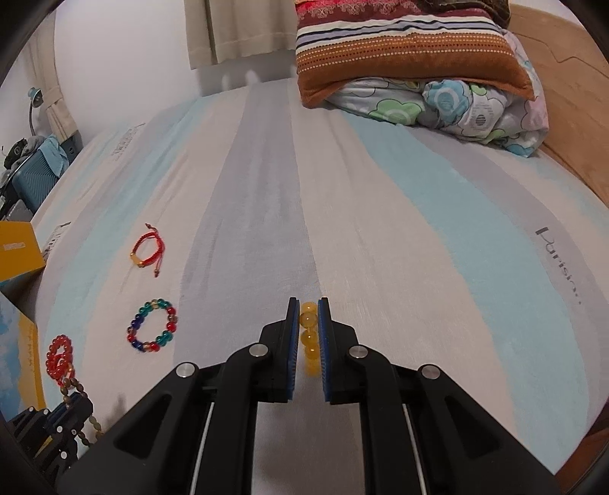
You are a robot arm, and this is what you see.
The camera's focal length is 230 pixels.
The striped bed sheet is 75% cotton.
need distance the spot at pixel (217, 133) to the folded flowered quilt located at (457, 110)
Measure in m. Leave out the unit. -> 0.623
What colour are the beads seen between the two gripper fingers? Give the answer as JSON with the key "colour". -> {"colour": "yellow"}
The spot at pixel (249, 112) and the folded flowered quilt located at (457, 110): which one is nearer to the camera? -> folded flowered quilt located at (457, 110)
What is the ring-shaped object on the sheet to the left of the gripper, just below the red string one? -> A multicoloured beaded bracelet
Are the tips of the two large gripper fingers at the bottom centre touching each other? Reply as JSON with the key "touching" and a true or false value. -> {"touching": false}
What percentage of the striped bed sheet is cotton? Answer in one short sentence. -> The striped bed sheet is 75% cotton.
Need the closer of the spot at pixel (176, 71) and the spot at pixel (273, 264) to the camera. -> spot at pixel (273, 264)
